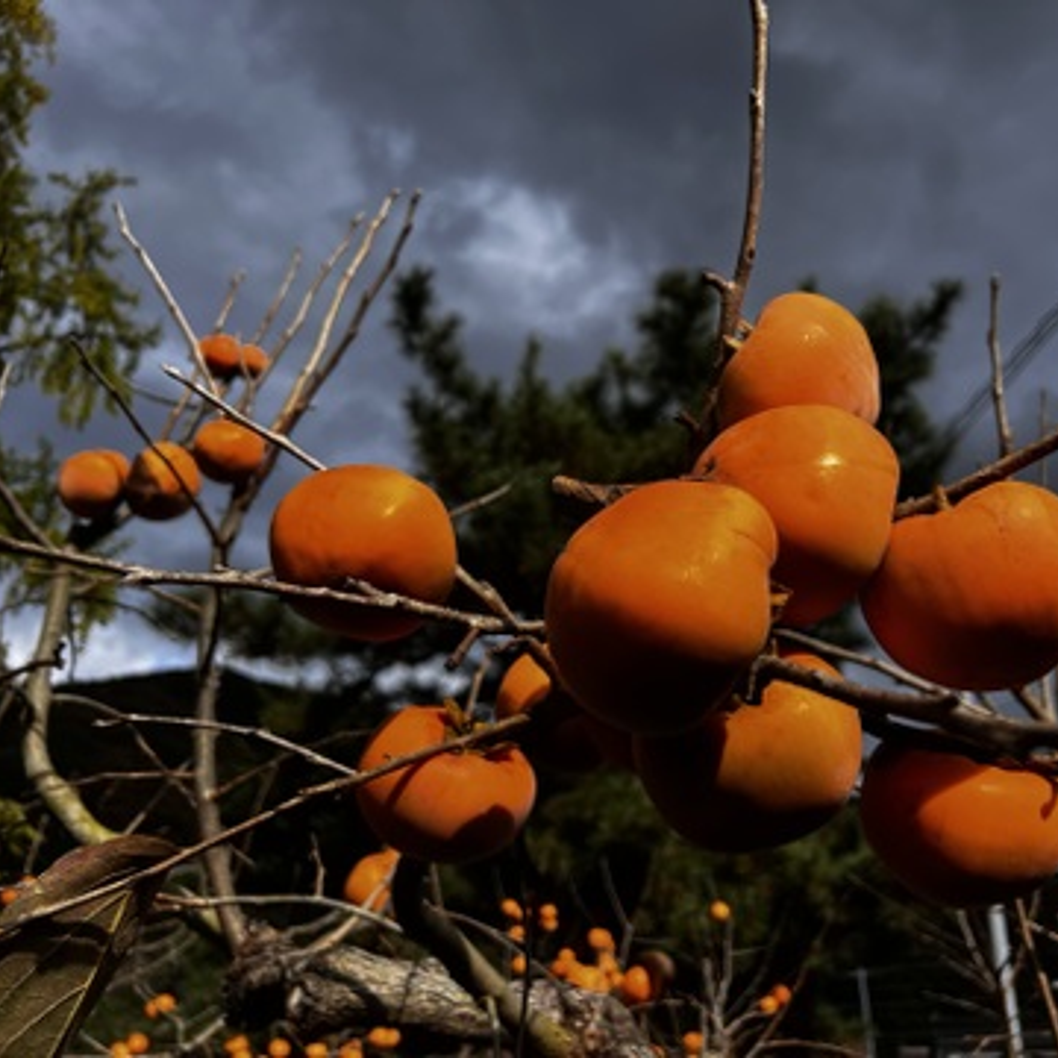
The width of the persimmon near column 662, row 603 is 72 millimeters.
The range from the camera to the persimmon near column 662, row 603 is 394 millimeters.
